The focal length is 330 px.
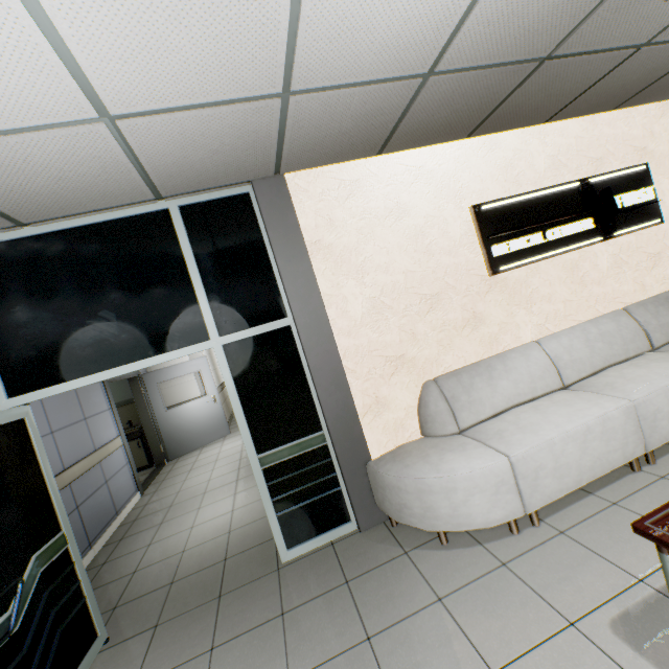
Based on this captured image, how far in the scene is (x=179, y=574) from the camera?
3238 mm

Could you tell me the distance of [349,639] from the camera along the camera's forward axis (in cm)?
205

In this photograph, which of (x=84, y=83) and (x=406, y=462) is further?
(x=406, y=462)

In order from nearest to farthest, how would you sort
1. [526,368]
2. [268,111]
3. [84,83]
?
1. [84,83]
2. [268,111]
3. [526,368]

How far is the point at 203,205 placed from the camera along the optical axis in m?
2.93

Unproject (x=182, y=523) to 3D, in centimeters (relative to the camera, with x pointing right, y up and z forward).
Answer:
(-196, -243, 431)

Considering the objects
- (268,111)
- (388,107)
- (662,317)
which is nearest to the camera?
(268,111)

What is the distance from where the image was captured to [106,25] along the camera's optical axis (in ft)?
4.42

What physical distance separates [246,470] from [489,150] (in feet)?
18.2

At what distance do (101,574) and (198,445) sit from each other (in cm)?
420

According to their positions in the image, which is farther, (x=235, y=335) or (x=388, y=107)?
(x=235, y=335)

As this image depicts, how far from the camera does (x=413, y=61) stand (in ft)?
6.82

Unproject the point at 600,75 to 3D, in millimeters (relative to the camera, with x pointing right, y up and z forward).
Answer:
(2370, 2305, 2980)

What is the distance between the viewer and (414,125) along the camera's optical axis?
2859mm

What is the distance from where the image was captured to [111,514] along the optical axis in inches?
189

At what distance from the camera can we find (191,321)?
2875 mm

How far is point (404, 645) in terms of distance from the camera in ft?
6.28

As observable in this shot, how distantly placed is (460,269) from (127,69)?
296cm

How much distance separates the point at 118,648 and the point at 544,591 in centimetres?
306

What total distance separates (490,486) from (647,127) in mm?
4774

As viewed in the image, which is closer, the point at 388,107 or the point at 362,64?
the point at 362,64

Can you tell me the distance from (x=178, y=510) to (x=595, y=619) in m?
4.77

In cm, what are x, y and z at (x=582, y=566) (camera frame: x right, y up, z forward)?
(153, -143, 206)
